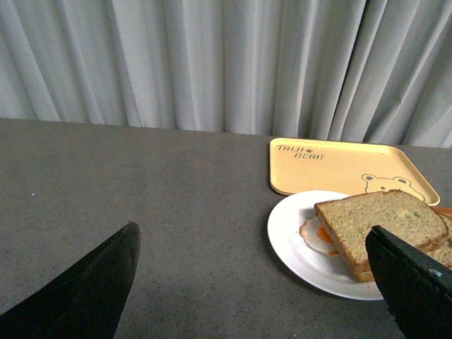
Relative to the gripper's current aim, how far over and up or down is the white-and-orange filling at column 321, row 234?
0.132 metres right / 0.213 metres down
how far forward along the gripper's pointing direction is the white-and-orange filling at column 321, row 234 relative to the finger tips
About 0.234 metres
